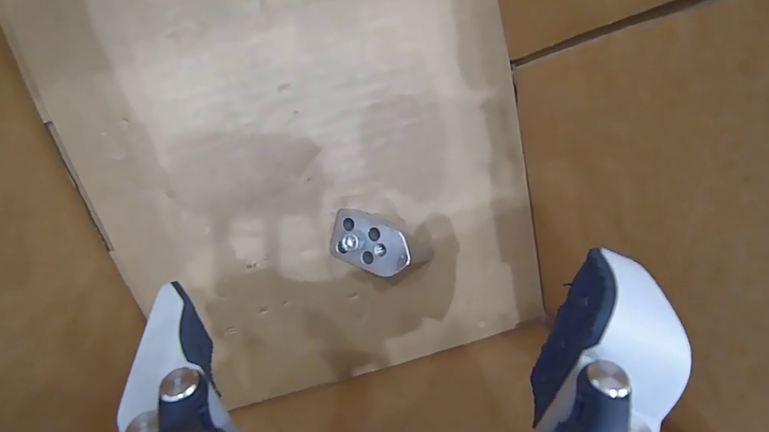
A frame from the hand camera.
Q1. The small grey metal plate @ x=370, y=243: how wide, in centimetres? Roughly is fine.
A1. Something like 3 centimetres.

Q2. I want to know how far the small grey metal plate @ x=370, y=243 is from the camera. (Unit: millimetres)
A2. Roughly 183 millimetres.

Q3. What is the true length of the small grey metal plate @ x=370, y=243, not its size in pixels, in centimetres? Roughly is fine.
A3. Looks like 4 centimetres.

